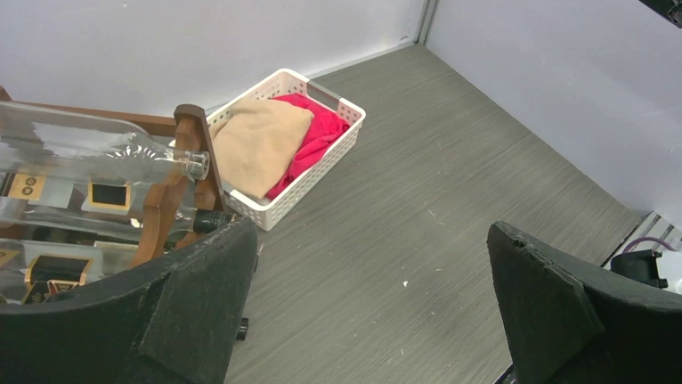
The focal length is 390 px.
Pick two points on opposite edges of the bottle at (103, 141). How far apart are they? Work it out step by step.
Actual size ≈ 6.7 cm
Endpoints: (98, 182), (106, 118)
Apparent size = √((106 - 98)² + (182 - 118)²) = 64 px
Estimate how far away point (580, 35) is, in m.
0.780
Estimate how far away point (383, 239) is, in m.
0.673
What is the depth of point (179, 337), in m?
0.091
